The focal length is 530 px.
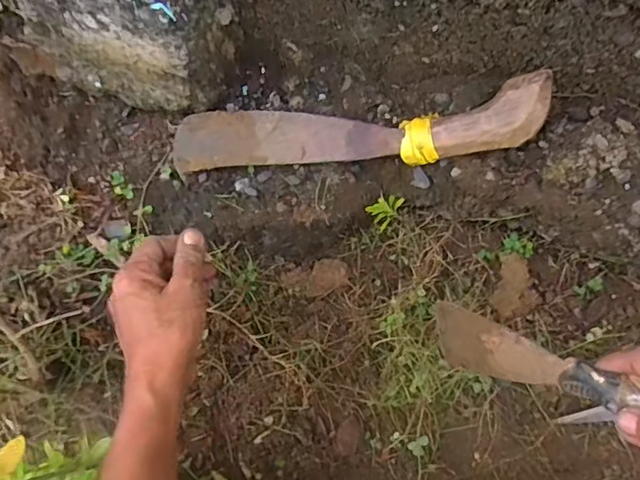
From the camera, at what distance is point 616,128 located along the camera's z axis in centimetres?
37.8

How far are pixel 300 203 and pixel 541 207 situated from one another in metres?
0.20

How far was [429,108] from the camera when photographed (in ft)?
1.43

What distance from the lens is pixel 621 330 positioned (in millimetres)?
469

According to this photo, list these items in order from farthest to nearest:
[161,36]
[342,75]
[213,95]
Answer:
[213,95]
[342,75]
[161,36]

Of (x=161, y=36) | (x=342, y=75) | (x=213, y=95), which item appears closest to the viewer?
(x=161, y=36)

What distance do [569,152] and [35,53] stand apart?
0.48 m

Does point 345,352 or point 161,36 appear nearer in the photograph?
point 161,36

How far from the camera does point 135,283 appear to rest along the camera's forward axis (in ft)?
1.23

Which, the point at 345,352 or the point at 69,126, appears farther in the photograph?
the point at 69,126

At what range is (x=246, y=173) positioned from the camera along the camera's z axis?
0.50 m

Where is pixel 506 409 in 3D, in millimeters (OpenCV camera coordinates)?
(166, 151, 462)

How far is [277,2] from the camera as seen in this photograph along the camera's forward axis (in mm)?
416

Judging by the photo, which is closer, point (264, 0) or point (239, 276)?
point (264, 0)

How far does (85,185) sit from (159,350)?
27.3 centimetres

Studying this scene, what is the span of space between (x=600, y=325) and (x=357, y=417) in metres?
0.24

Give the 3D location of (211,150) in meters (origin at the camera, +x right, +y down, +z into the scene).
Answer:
(-0.099, -0.082, 0.492)

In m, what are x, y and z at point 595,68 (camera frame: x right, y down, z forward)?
(0.193, -0.120, 0.360)

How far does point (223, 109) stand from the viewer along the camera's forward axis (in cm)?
50.1

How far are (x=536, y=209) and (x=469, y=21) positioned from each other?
0.474 ft

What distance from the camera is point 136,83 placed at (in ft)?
1.61

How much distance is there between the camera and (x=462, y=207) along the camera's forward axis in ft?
1.45

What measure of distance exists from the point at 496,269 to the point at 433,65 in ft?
0.62
